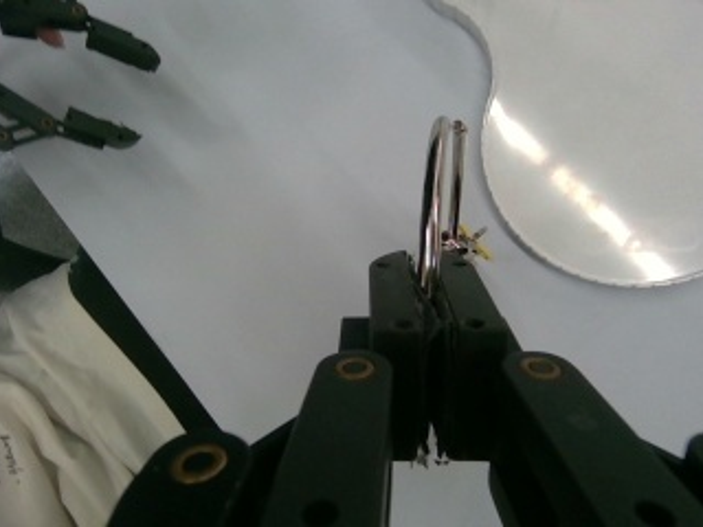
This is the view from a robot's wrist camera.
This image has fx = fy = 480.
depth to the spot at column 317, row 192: 13 in
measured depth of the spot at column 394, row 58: 12 in
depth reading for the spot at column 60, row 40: 11 in
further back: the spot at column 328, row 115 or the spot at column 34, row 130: the spot at column 328, row 115
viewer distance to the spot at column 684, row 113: 10 in
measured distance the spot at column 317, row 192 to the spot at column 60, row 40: 7 in
